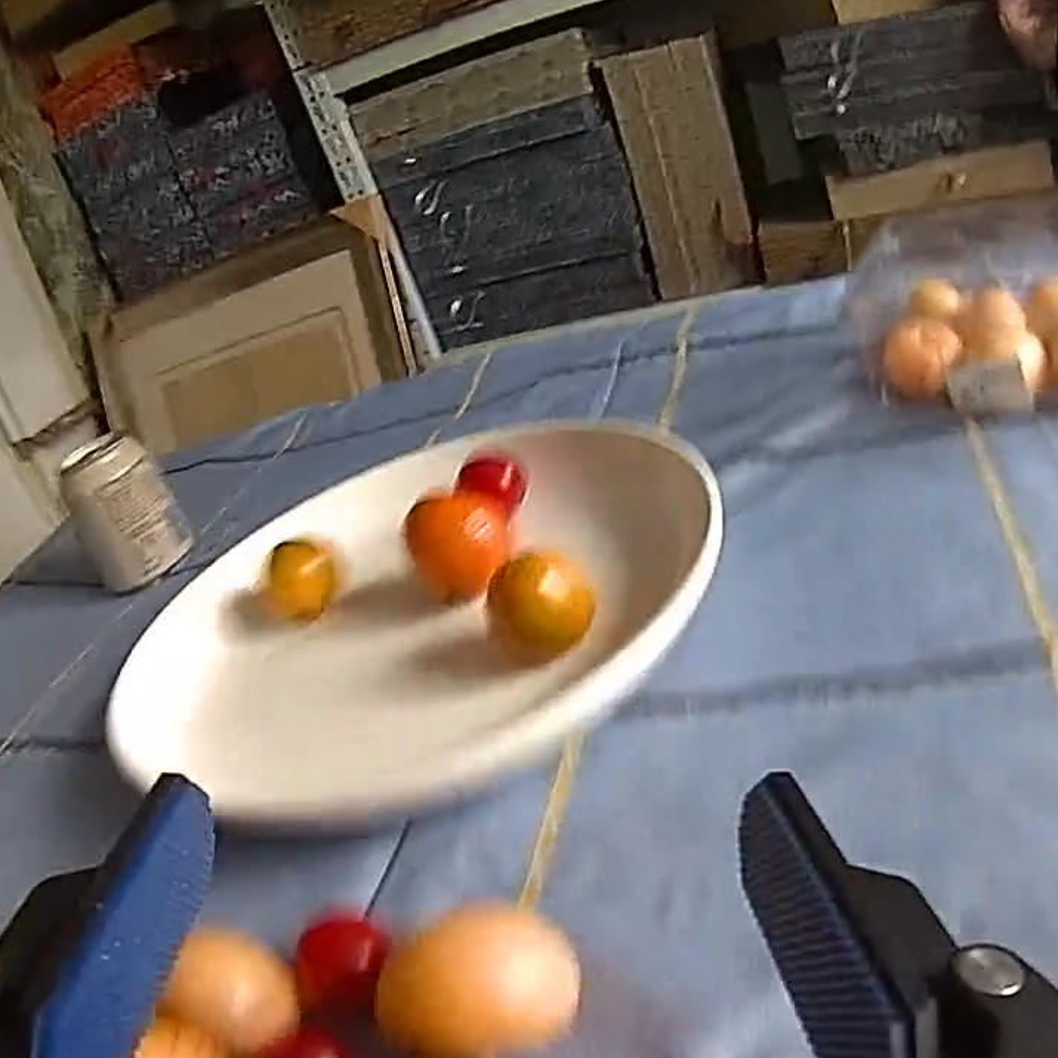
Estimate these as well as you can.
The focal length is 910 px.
Q1. Width across the yellow-orange tomato located at <540, 602>, please. Use inches. Number only.
A1. 1.5

Q2. the small orange-tan fruit located at <918, 355> vs the white plate located at <376, 709>, which is further away
A2. small orange-tan fruit

